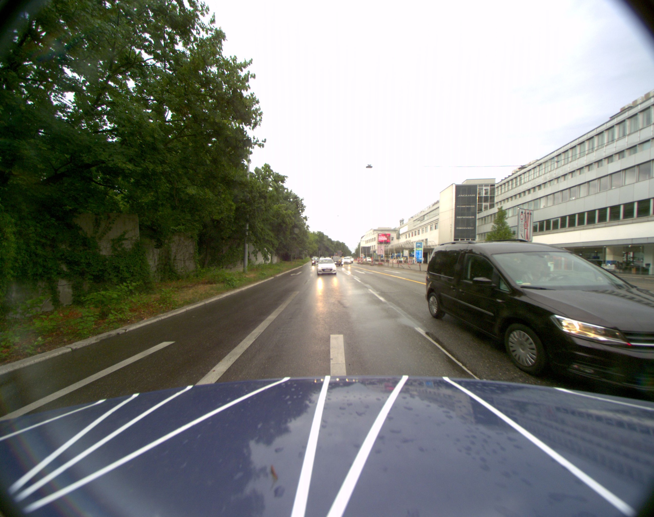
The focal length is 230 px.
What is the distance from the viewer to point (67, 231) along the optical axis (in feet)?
24.1

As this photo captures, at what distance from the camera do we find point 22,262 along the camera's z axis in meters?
5.92

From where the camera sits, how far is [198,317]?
23.0ft

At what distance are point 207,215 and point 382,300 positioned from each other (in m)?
7.43

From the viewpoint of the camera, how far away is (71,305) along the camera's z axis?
292 inches

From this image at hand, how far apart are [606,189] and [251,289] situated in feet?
138

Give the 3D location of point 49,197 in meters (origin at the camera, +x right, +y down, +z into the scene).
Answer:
(-7.43, -1.68, 6.11)

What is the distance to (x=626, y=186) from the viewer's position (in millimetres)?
22840

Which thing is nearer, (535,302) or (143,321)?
(535,302)

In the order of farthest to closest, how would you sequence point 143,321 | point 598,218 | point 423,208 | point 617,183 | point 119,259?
point 423,208 > point 598,218 > point 617,183 > point 119,259 > point 143,321

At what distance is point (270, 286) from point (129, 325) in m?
8.25

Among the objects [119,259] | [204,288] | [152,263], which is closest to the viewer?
[119,259]

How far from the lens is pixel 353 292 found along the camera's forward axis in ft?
34.7

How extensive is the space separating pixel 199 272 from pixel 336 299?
9.45 metres

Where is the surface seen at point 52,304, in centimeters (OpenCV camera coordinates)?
(-836, 132, 696)

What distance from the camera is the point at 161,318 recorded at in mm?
6753

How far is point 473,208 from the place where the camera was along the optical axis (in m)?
53.2

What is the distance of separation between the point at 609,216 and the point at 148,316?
45538mm

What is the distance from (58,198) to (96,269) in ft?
7.68

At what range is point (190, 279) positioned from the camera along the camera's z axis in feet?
43.8

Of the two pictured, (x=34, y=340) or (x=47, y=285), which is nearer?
(x=34, y=340)

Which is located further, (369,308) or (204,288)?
(204,288)

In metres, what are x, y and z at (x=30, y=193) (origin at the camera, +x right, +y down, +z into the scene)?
(-8.82, -1.99, 6.81)
